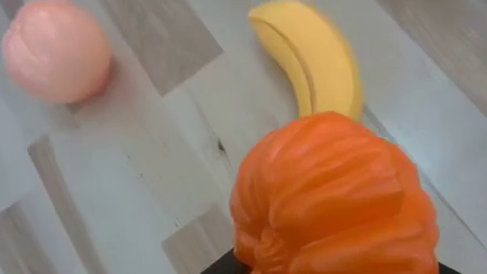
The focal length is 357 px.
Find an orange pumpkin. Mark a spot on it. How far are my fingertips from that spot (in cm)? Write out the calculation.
Where the fingertips would meet: pixel (318, 248), depth ~ 10.9 cm
Orange pumpkin: pixel (336, 242), depth ~ 6.8 cm
Ahead = object depth - fingertip depth = 6.8 - 10.9 = -4.1 cm
Right of the fingertips ~ -0.1 cm
Down from the fingertips ~ -0.8 cm
Straight-line distance = sqrt(ahead**2 + right**2 + down**2) = sqrt((-4.1)**2 + (-0.1)**2 + (-0.8)**2) = 4.2 cm
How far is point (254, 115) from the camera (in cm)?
20.0
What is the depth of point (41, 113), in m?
0.221
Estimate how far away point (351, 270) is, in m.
0.065
